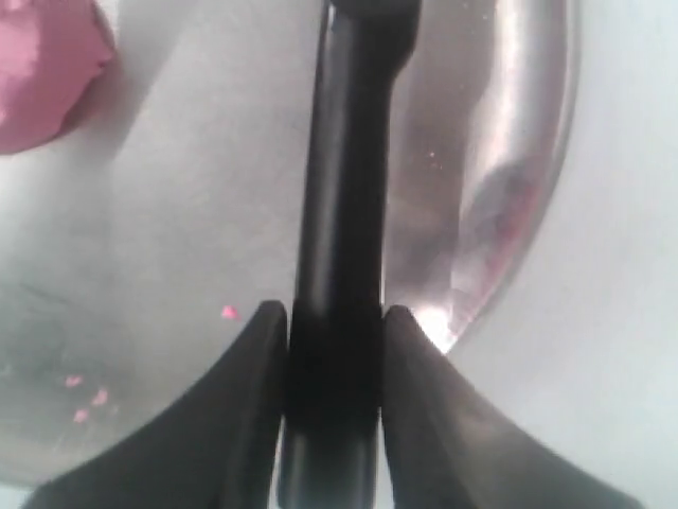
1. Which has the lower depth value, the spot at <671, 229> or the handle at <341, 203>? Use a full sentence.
Comparing the spot at <671, 229> and the handle at <341, 203>, the smaller distance from the camera belongs to the handle at <341, 203>.
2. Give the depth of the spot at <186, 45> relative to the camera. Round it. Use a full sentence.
The camera is separated from the spot at <186, 45> by 15 cm.
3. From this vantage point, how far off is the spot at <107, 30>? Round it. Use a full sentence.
From where the picture was taken, the spot at <107, 30> is about 15 cm away.
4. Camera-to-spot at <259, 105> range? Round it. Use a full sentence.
The spot at <259, 105> appears at a camera distance of 16 cm.
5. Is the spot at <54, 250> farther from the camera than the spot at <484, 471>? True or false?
true
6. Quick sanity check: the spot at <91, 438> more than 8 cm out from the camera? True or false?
true
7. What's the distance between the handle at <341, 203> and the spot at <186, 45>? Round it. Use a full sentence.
From the handle at <341, 203> to the spot at <186, 45> it is 7 cm.
